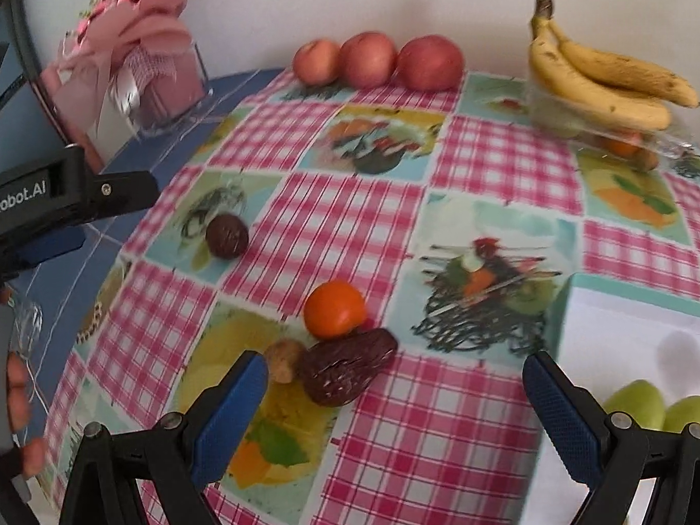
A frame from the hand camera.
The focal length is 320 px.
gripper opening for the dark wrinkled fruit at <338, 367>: 1 inch
